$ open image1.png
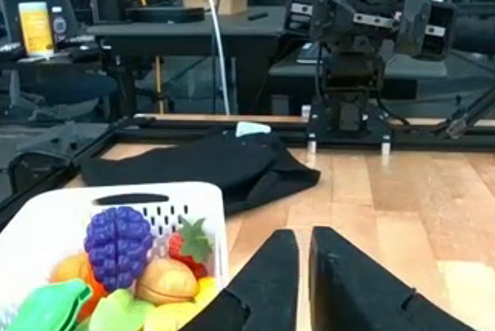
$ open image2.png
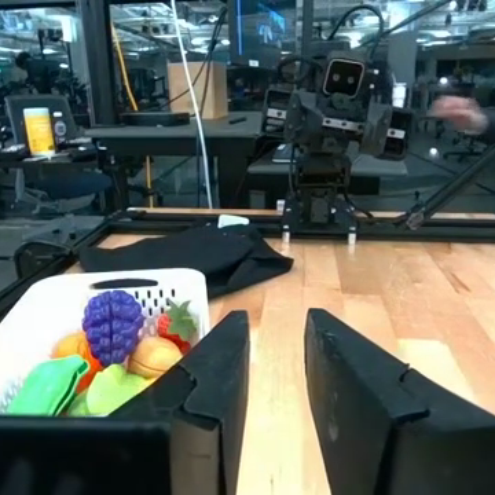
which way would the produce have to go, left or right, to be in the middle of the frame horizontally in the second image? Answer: Right
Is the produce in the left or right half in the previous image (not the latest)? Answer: Left
